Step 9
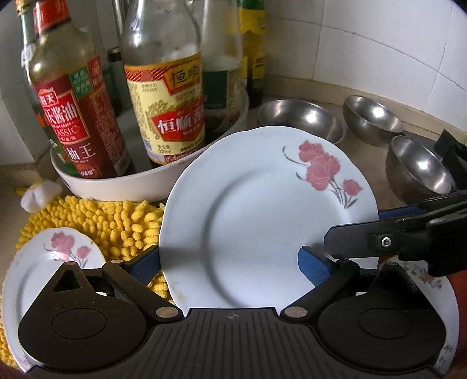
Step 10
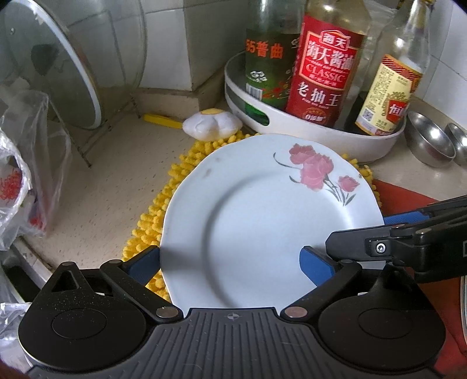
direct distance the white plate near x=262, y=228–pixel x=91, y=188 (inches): 8.8
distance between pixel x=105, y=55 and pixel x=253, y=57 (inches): 6.9
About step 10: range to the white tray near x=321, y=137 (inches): 8.5
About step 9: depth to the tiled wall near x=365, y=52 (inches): 12.1
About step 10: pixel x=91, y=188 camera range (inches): 9.4
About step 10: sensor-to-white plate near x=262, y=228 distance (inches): 6.1
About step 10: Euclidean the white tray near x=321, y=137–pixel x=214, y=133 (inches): 4.6
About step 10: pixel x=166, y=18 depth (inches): 7.6
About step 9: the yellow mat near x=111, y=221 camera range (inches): 7.8
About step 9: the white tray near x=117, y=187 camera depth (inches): 7.5
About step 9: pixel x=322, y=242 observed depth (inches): 5.8
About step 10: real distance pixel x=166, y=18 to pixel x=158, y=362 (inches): 12.2
